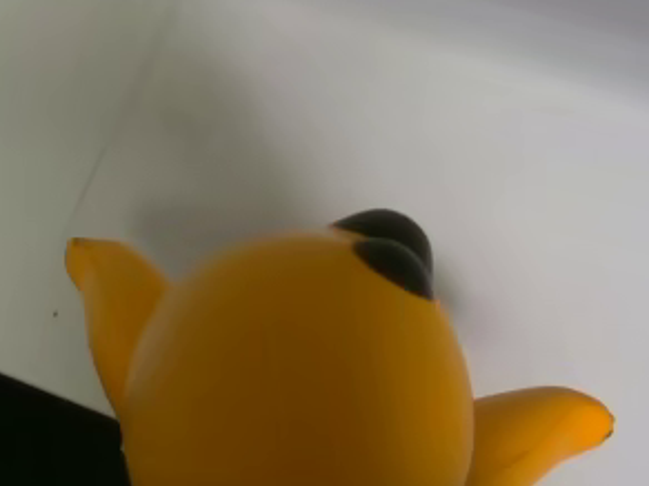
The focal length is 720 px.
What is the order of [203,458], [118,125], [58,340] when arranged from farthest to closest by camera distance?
[118,125] → [58,340] → [203,458]

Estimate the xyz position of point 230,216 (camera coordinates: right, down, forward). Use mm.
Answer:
(-27, -7, 201)

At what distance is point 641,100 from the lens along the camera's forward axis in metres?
0.218

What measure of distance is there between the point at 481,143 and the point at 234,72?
0.075 meters

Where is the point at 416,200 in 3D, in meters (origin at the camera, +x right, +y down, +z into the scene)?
(0.025, -0.012, 0.205)

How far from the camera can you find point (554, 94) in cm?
21.8

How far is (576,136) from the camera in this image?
0.213 meters

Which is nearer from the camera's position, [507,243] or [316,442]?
[316,442]

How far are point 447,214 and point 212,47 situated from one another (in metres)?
0.087

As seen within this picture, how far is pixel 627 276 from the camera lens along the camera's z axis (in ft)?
0.654

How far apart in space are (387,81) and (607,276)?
0.082 meters

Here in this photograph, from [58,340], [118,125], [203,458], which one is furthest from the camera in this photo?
[118,125]

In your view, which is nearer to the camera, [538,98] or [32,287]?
[32,287]

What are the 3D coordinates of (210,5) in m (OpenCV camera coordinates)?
(-0.036, -0.074, 0.225)

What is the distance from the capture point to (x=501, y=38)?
22.4 centimetres

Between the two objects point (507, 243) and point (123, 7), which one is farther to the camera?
point (123, 7)

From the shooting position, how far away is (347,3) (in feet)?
0.743

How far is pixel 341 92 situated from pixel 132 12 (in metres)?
0.071

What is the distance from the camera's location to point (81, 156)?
0.205m

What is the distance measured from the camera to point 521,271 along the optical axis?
19.8cm

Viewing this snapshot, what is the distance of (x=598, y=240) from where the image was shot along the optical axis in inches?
7.97

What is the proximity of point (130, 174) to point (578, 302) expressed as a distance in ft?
0.419
